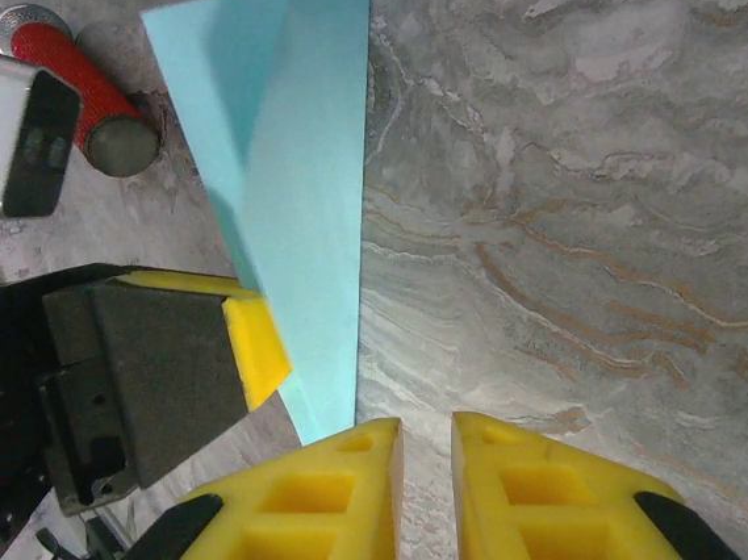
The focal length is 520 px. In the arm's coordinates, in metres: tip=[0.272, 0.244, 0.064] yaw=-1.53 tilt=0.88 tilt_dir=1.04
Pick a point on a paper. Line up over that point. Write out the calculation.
Paper: at (264, 66)
Going straight down, the gripper lands at: (564, 384)
Offset right in the image: about -0.091 m
Offset up in the image: about 0.095 m
Image right, in the arm's axes = (cos(yaw), sin(yaw)) = (cos(-1.53), sin(-1.53)) = (0.041, -0.999)
Image up, in the arm's axes = (-sin(yaw), cos(yaw)) = (0.999, 0.041)
Move = offset right * image right + offset up * image up = -0.091 * (0.041, -0.999) + 0.095 * (0.999, 0.041) = (0.091, 0.095) m
Target = tip + move = (0.272, 0.244) + (0.091, 0.095) = (0.363, 0.339) m
Length of the move = sqrt(0.091^2 + 0.095^2) = 0.132 m
Already lined up (within 0.02 m)? 0.132 >= 0.02, so no
